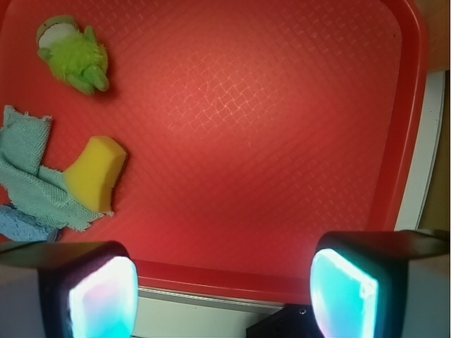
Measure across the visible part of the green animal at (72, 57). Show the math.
Physical span: about 4.2 cm
Edge pixels: (52, 73), (96, 40)
Apparent span = sqrt((96 - 52)^2 + (73 - 40)^2) = 55 px
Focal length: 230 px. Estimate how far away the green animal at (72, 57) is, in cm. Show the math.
Depth = focal length * physical span / apparent span = 230 * 4.2 / 55 = 17.6 cm
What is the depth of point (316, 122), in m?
0.195
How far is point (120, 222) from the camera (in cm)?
21.9
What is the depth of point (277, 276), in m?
0.222
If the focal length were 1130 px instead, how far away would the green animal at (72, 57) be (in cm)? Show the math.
Depth = focal length * physical span / apparent span = 1130 * 4.2 / 55 = 86.3 cm
